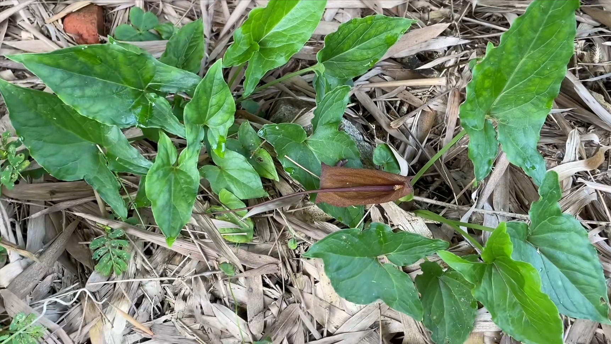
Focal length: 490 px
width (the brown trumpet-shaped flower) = 2.3 cm
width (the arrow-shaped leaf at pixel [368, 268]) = 5.0 cm
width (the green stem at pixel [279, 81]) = 0.3 cm
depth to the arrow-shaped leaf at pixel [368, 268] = 30.4 cm
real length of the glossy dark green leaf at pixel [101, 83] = 10.3 cm
